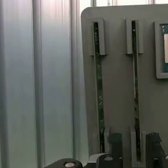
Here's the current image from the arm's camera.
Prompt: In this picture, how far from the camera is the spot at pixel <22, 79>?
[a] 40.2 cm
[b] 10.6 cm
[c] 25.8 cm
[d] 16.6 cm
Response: [c] 25.8 cm

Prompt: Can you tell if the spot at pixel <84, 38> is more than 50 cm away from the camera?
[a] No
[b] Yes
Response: [a] No

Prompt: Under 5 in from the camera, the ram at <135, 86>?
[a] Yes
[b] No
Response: [b] No

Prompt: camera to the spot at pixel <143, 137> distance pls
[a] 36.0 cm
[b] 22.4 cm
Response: [b] 22.4 cm

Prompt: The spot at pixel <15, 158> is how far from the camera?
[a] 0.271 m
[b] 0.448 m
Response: [a] 0.271 m

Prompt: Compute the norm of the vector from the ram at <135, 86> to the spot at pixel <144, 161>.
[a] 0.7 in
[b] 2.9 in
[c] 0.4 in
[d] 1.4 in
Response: [b] 2.9 in

